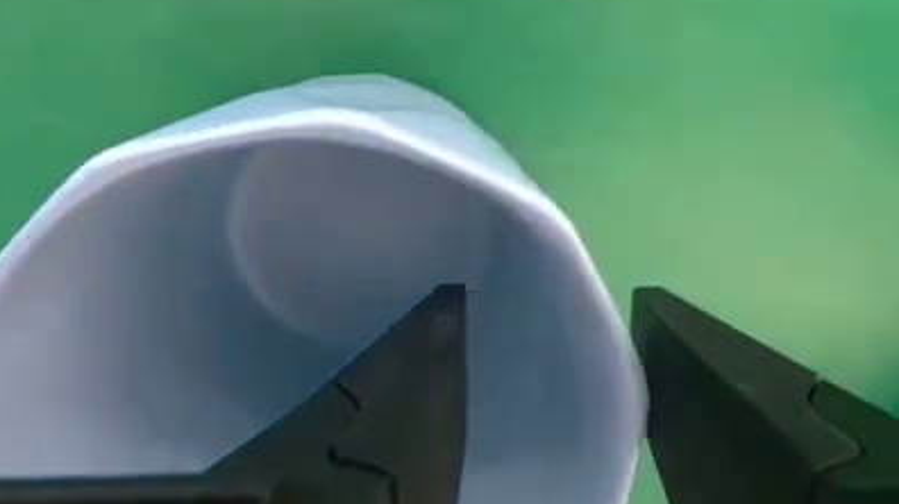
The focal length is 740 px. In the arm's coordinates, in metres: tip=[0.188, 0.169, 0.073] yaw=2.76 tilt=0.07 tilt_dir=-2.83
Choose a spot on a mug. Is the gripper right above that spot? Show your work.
Mug: at (266, 296)
Spot straight below the gripper: (572, 319)
Offset right in the picture ≈ -0.058 m
Offset up in the picture ≈ -0.019 m (as if seen from straight overhead; perspective puts the point's pixel above the landing spot)
Picture right, in the arm's axes = (cos(yaw), sin(yaw)) = (cos(2.76), sin(2.76)) = (-0.928, 0.372)
Picture up, in the arm's axes = (-sin(yaw), cos(yaw)) = (-0.372, -0.928)
Move = offset right × picture right + offset up × picture up = -0.058 × (-0.928, 0.372) + (-0.019) × (-0.372, -0.928) = (0.061, -0.004) m
Goal = tip + move = (0.188, 0.169) + (0.061, -0.004) = (0.249, 0.165) m
Length of the move = √(0.061² + (-0.004)²) = 0.061 m
Lined up (within 0.02 m)? 0.061 ≥ 0.02, so no
